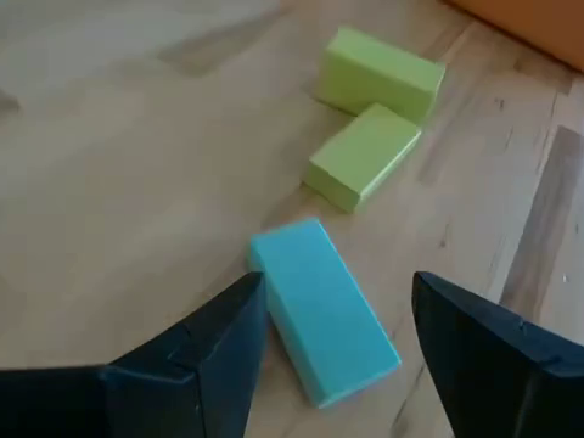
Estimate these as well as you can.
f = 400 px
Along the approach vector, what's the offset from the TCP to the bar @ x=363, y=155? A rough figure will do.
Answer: 0.08 meters.
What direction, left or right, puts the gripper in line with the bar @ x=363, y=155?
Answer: Right.
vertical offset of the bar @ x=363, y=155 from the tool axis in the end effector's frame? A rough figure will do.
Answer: 0.02 meters up.
